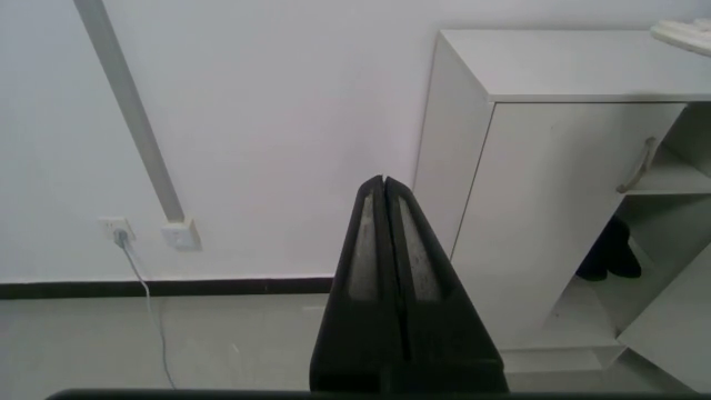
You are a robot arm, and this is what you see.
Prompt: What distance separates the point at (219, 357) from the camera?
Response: The depth is 904 millimetres.

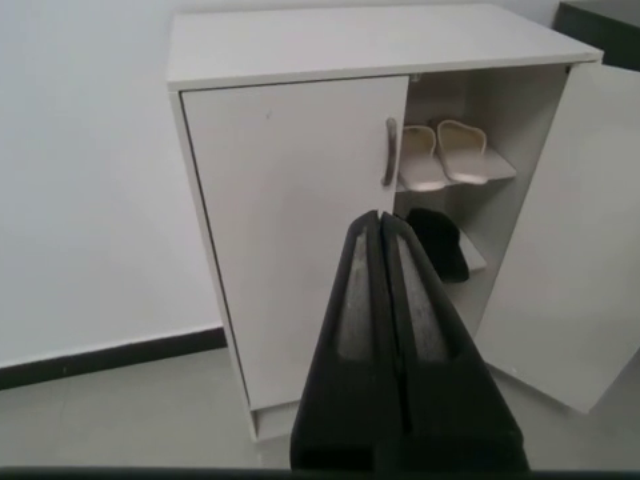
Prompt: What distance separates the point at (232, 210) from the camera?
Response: The depth is 485 millimetres.

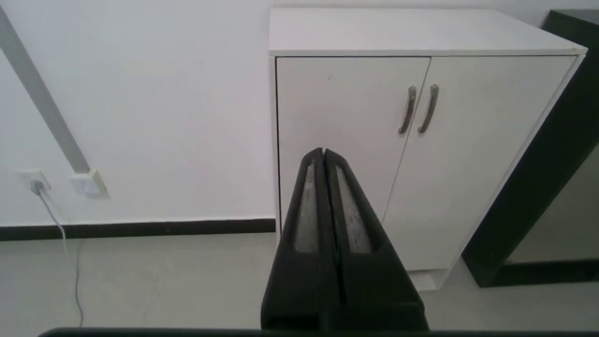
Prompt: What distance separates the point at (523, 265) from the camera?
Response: The depth is 899 millimetres.

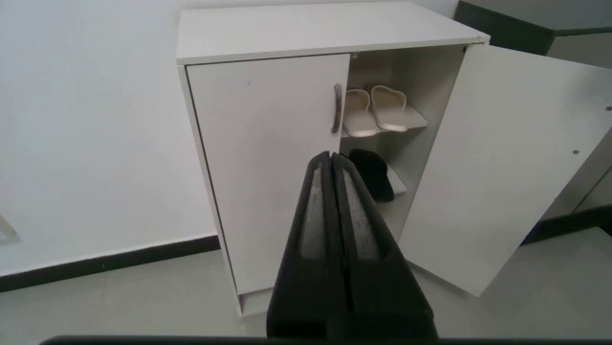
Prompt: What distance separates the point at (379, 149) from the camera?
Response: The depth is 897 millimetres.

